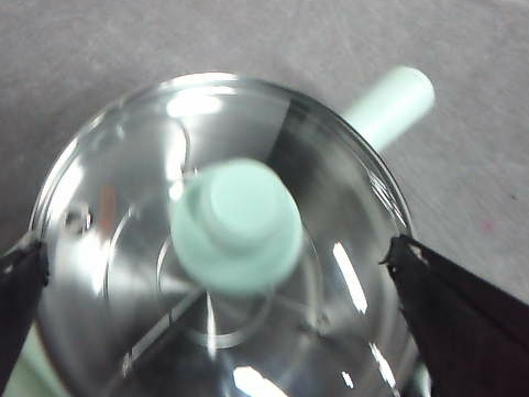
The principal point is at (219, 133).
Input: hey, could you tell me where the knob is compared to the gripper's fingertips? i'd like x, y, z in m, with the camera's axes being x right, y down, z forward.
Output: 0.005, 0.000, 0.041
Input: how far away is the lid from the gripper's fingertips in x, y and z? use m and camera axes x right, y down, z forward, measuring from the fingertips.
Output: -0.044, 0.000, 0.101
